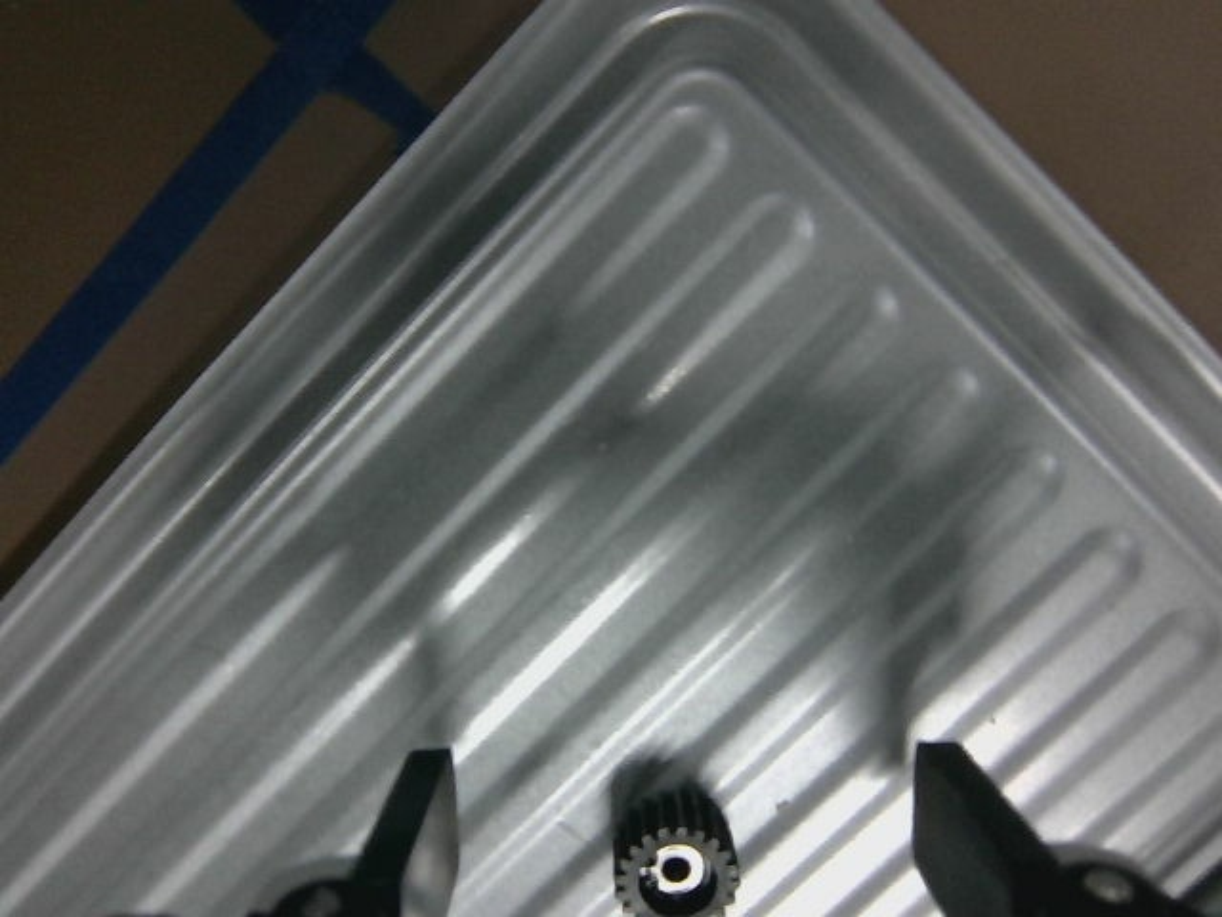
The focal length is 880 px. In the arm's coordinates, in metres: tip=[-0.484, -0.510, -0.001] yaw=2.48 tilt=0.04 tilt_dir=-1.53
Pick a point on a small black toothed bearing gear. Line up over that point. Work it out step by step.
Small black toothed bearing gear: at (676, 860)
Where the gripper would land: (682, 784)
Error right in the image ~ -0.001 m
Error up in the image ~ -0.010 m
Image right, in the arm's axes = (cos(yaw), sin(yaw)) = (cos(2.48), sin(2.48)) = (-0.789, 0.614)
Image up, in the arm's axes = (-sin(yaw), cos(yaw)) = (-0.614, -0.789)
Move = error right * image right + error up * image up = -0.001 * (-0.789, 0.614) + (-0.010) * (-0.614, -0.789) = (0.007, 0.007) m
Target = tip + move = (-0.484, -0.510) + (0.007, 0.007) = (-0.477, -0.503) m
Distance to move = sqrt(0.007**2 + 0.007**2) = 0.010 m
Lined up before moving (within 0.02 m)? 0.010 < 0.02, so yes
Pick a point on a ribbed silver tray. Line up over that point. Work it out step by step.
Ribbed silver tray: at (715, 428)
Where the gripper would land: (682, 784)
Error right in the image ~ 0.006 m
Error up in the image ~ 0.064 m
Image right, in the arm's axes = (cos(yaw), sin(yaw)) = (cos(2.48), sin(2.48)) = (-0.789, 0.614)
Image up, in the arm's axes = (-sin(yaw), cos(yaw)) = (-0.614, -0.789)
Move = error right * image right + error up * image up = 0.006 * (-0.789, 0.614) + 0.064 * (-0.614, -0.789) = (-0.044, -0.047) m
Target = tip + move = (-0.484, -0.510) + (-0.044, -0.047) = (-0.528, -0.557) m
Distance to move = sqrt((-0.044)**2 + (-0.047)**2) = 0.064 m
Lined up before moving (within 0.02 m)? 0.064 >= 0.02, so no
